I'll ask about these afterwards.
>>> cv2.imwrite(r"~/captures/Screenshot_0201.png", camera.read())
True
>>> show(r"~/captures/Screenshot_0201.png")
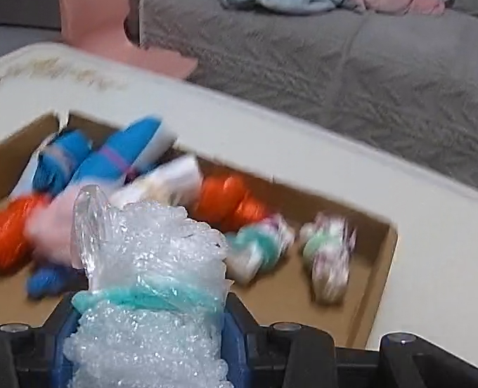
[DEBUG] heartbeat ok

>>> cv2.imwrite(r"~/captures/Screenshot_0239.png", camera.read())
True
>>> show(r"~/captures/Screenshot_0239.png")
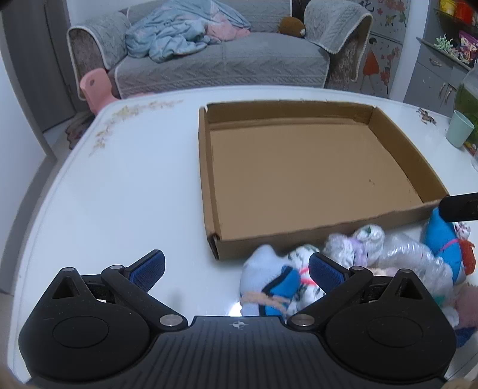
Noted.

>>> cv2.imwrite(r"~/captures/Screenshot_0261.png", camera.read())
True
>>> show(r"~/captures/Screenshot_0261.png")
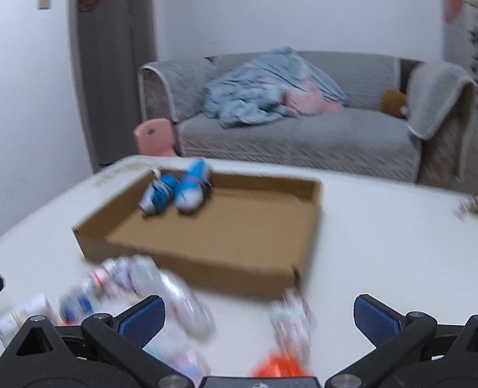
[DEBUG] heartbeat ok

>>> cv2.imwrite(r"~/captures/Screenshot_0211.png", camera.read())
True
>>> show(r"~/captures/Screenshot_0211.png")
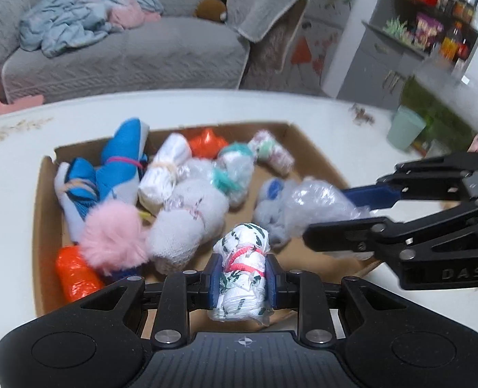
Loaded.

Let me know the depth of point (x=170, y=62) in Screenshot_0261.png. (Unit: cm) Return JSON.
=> {"value_cm": 132.6}
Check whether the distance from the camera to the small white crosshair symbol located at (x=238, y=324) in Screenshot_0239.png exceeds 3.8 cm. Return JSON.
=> {"value": true}
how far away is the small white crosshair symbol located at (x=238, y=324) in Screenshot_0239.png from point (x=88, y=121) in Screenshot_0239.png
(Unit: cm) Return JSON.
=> {"value_cm": 181.3}
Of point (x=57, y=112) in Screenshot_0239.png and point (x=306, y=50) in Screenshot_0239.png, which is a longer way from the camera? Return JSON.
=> {"value": "point (x=57, y=112) in Screenshot_0239.png"}
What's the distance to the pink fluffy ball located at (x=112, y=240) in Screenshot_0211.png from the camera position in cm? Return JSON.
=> {"value_cm": 17.2}
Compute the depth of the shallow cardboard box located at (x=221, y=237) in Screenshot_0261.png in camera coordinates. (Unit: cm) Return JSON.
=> {"value_cm": 35.1}
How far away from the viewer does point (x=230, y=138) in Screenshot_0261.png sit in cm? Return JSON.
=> {"value_cm": 119.5}
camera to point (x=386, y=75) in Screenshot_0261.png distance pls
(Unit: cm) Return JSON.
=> {"value_cm": 128.6}
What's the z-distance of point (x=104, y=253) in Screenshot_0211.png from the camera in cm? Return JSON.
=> {"value_cm": 16.8}
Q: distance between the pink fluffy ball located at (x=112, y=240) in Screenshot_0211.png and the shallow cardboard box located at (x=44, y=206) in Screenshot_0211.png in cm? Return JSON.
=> {"value_cm": 8.3}
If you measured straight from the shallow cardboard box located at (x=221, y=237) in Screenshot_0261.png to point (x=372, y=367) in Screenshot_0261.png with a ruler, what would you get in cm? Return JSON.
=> {"value_cm": 30.0}
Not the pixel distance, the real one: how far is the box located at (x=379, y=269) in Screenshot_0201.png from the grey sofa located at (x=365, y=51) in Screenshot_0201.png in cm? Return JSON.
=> {"value_cm": 82.2}
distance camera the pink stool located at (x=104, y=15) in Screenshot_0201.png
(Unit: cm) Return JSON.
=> {"value_cm": 113.0}
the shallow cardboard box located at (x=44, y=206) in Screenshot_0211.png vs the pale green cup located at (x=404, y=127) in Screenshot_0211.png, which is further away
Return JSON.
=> {"value": "pale green cup"}
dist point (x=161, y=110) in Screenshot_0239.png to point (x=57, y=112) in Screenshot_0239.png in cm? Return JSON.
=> {"value_cm": 176.5}
